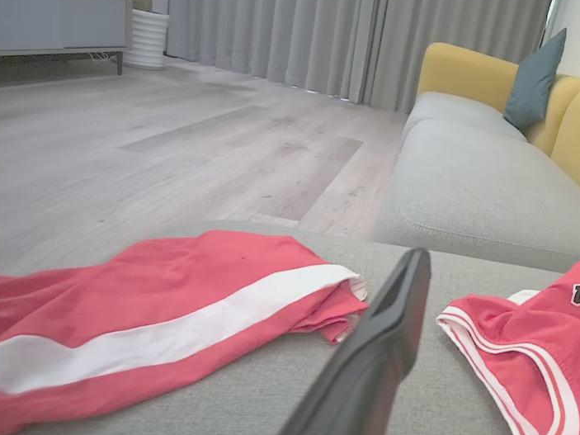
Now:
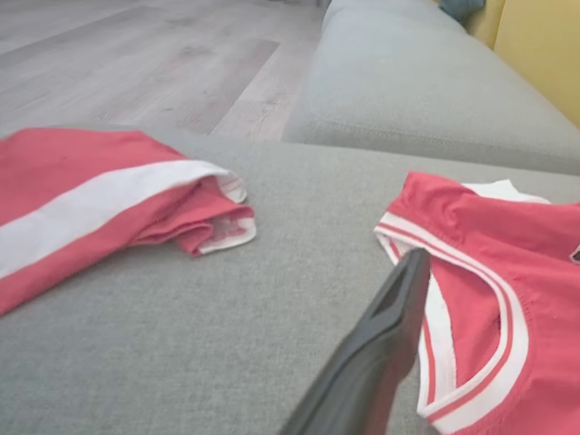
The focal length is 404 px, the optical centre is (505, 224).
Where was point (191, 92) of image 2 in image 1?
[287, 182]
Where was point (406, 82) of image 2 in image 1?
[479, 191]
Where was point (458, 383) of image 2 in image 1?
out of view
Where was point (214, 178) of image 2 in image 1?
[348, 281]
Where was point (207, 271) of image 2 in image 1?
hidden
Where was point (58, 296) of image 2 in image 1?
[238, 369]
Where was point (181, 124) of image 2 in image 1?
[277, 210]
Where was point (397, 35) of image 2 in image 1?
[470, 146]
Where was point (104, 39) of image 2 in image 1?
[221, 132]
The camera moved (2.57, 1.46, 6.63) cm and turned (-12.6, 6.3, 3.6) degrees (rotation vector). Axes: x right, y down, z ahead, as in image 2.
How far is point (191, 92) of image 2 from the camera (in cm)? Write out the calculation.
Match in image 1: (287, 182)
Lens distortion: too large to triangulate
Depth ~ 129.5 cm
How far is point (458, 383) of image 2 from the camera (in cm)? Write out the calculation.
Match in image 1: out of view, so can't triangulate
Depth ~ 21.2 cm
